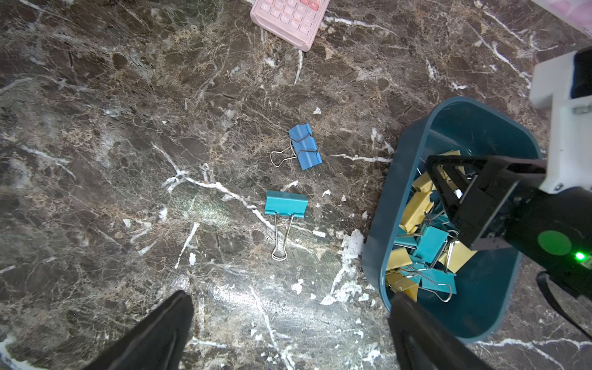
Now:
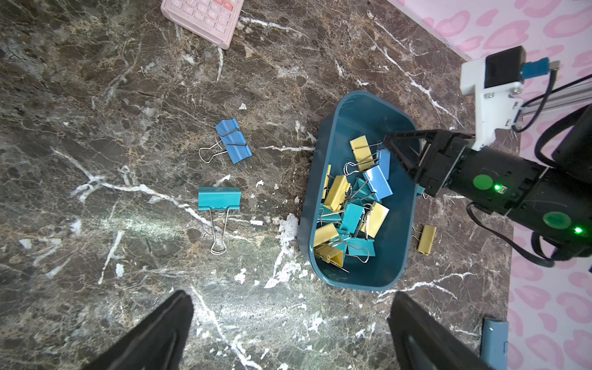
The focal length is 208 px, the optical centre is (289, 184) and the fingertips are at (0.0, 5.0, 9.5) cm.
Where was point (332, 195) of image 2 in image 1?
[409, 214]
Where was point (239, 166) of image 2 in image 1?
[308, 173]
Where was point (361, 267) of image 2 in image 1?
[436, 304]
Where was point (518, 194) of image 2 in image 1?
out of view
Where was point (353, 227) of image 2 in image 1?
[431, 256]
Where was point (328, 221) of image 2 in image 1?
[400, 244]
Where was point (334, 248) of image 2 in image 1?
[406, 278]
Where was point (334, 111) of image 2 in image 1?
[425, 119]
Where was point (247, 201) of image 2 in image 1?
[311, 210]
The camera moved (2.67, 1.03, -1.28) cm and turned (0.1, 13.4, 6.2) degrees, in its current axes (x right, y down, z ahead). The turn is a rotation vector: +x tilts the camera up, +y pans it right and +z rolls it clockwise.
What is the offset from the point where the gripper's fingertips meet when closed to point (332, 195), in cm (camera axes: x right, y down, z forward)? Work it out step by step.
In image 1: (409, 214)
Lens distortion: small
With the camera's turn undone = (409, 214) rotated by (-0.1, -13.4, -6.2) degrees = (353, 202)
Disparity in x = 353 − 332 = 21 px
Pixels from centre = 353 − 289 = 64 px
Depth = (focal length × move right − pixels from centre × move ahead) / disparity = (208 × 2.67 − 64 × (-1.28)) / 21 = (555.36 − (-81.92)) / 21 = 637.28 / 21 = 30.3 cm
Right of the camera = (x − centre x) × depth / focal length = (332 − 289) × 30.3 / 208 = 6.3 cm
Down from the camera = (y − centre y) × depth / focal length = (195 − 184) × 30.3 / 208 = 1.6 cm
From the fingertips = (right, down, depth) − fingertips = (6.3, 1.6, 30.3) − (0.0, 5.0, 9.5) = (6.3, -3.4, 20.8) cm
Would closing now pinch that exact spot? no
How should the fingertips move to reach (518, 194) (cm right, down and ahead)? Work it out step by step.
In image 1: out of view, so can't triangulate
Depth by eye ≈ 19.5 cm
Right of the camera ≈ 21.6 cm
Down from the camera ≈ 0.8 cm
From the fingertips = (right, down, depth) − fingertips = (21.6, 0.8, 19.5) − (0.0, 5.0, 9.5) = (21.6, -4.2, 10.0) cm
Would closing now pinch that exact spot? no
